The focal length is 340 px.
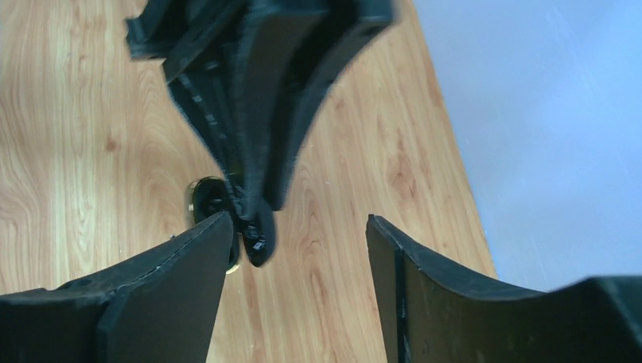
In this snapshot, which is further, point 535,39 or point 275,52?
point 535,39

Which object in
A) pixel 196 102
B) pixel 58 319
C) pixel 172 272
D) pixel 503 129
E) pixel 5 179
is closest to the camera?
pixel 58 319

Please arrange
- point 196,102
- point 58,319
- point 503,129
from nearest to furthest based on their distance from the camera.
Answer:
point 58,319
point 196,102
point 503,129

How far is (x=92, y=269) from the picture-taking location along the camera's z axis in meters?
0.385

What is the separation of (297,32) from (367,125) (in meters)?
0.505

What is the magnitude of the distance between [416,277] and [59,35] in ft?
1.850

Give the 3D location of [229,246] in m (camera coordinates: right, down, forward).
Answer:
(-0.039, 0.028, 0.145)

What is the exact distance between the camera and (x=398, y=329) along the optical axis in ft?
0.329

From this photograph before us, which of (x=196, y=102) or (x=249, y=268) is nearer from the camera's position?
(x=196, y=102)

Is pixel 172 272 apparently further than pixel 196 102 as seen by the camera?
No

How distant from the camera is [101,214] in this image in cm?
40.4

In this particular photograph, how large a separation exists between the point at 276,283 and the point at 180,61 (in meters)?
0.373

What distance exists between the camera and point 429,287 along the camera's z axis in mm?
73

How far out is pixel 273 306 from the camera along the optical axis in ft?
1.482

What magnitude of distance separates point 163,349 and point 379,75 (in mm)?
629

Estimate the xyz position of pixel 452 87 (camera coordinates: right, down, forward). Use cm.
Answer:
(25.7, -18.4, 67.4)

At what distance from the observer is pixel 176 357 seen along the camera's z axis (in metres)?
0.091

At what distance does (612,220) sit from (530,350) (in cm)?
54.8

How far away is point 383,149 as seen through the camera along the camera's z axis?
59.7 cm

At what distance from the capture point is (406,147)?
2.032ft

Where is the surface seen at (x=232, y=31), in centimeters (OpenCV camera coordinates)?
(-2.9, -5.0, 11.2)

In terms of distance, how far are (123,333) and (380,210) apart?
1.675 ft

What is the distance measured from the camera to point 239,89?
11.8 cm
